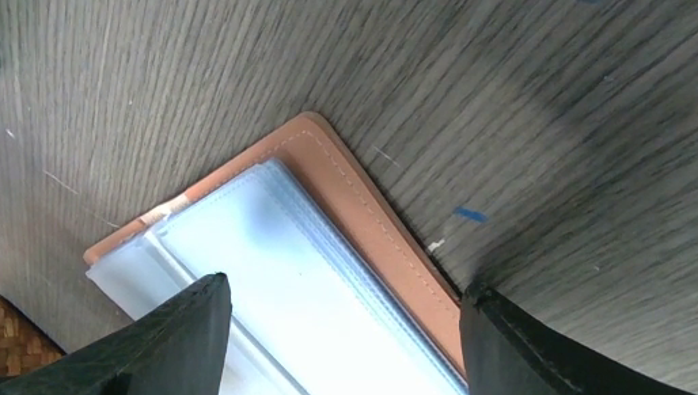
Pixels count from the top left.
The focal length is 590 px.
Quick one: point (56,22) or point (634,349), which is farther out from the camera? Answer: point (56,22)
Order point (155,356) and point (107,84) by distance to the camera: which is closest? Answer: point (155,356)
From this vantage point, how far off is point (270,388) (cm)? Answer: 21.5
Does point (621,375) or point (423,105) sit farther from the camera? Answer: point (423,105)
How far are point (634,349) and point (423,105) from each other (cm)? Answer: 7.5
